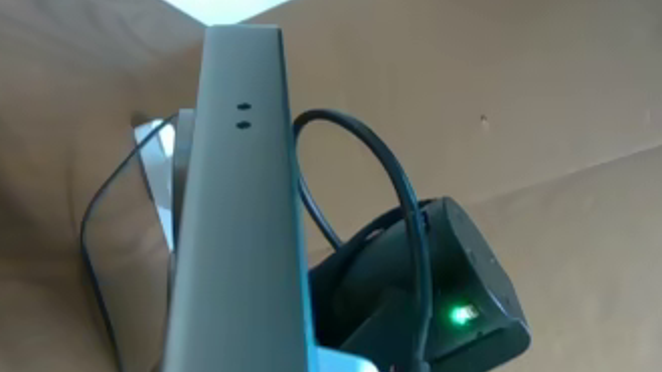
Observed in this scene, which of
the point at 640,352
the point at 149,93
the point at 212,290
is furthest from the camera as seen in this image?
the point at 640,352

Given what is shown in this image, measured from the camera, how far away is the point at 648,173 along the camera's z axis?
0.96 m

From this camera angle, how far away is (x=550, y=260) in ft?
3.21

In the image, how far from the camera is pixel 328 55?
1069 millimetres

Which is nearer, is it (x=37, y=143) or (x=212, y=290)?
(x=212, y=290)

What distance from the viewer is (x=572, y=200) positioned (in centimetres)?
97.7

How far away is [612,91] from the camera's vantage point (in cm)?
97.1

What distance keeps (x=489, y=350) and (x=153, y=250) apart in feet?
1.44

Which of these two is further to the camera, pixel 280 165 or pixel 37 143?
pixel 37 143

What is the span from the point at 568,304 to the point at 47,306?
75.0cm

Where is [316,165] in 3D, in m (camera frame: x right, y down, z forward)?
(-0.026, -0.033, 1.048)

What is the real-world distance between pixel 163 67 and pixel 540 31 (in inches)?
21.67

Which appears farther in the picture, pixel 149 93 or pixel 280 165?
pixel 149 93

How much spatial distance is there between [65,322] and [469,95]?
718 mm

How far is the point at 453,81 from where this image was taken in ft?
3.34

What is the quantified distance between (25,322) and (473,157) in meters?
0.73

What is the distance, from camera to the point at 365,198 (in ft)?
3.38

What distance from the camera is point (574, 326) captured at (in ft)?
3.18

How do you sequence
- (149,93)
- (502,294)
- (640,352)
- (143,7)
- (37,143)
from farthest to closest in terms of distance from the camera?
(640,352)
(143,7)
(149,93)
(37,143)
(502,294)

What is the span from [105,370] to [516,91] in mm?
728

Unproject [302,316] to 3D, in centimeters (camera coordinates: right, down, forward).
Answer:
(-0.4, 1.5, 7.7)

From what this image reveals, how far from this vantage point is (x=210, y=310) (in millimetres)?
75

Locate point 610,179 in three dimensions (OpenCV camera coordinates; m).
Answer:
(0.386, -0.010, 0.969)
